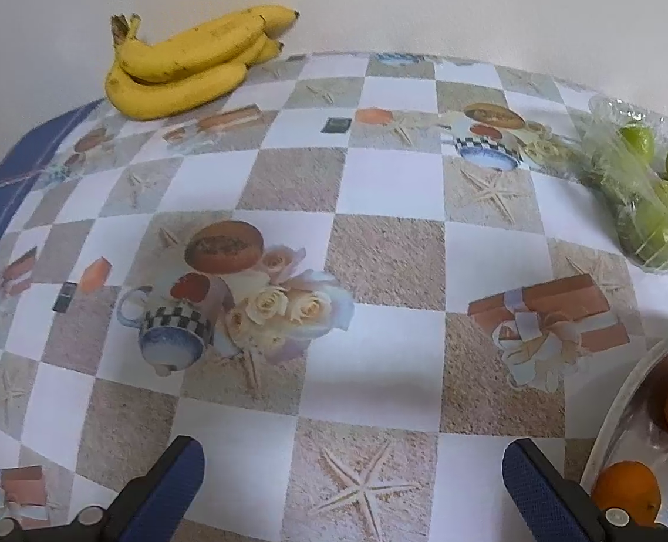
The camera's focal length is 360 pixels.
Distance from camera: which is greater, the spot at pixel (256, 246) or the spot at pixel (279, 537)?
spot at pixel (256, 246)
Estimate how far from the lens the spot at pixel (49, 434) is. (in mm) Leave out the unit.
160
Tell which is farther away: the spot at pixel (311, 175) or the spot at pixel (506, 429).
spot at pixel (311, 175)
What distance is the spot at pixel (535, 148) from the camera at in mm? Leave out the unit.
243
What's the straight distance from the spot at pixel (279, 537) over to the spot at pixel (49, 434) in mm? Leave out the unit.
165
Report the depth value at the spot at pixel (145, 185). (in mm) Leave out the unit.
262
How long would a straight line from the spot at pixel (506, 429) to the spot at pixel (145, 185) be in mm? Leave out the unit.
301
